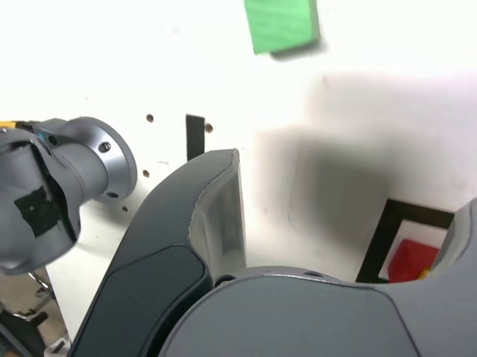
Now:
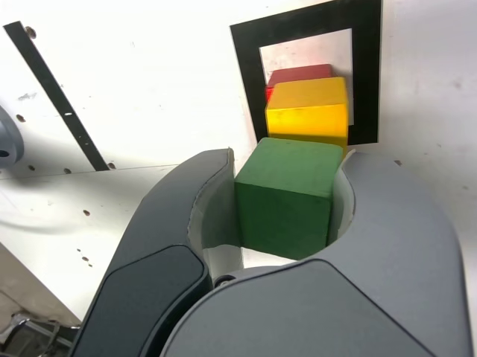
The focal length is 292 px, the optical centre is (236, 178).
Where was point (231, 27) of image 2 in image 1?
[388, 199]
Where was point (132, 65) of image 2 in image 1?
[284, 185]
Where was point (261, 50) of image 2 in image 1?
[403, 221]
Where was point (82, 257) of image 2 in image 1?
hidden
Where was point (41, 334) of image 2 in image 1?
out of view
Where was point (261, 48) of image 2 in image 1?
[403, 220]
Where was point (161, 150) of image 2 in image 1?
[265, 247]
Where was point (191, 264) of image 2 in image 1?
on the gripper
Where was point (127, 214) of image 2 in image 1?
hidden
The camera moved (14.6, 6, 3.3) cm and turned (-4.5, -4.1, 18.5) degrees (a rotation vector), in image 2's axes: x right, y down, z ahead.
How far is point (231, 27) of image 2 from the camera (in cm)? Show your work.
Same point in image 1: (388, 199)
Lens distortion: small
With the camera's turn undone = (388, 199) rotated by (4.5, 4.1, -18.5) degrees = (411, 122)
Disparity in x = 411 − 231 = 180 px
Pixels from centre = 411 − 236 = 175 px
Depth = (focal length × move right − pixels from centre × move ahead) / disparity = (292 × 14.6 − 175 × 3.3) / 180 = (4263.2 − 577.5) / 180 = 3685.7 / 180 = 20.5 cm
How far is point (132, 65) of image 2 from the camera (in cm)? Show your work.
Same point in image 1: (284, 185)
Lens distortion: small
With the camera's turn undone = (284, 185) rotated by (4.5, 4.1, -18.5) degrees = (302, 143)
Disparity in x = 302 − 132 = 170 px
Pixels from centre = 302 − 236 = 66 px
Depth = (focal length × move right − pixels from centre × move ahead) / disparity = (292 × 14.6 − 66 × 3.3) / 170 = (4263.2 − 217.8) / 170 = 4045.4 / 170 = 23.8 cm
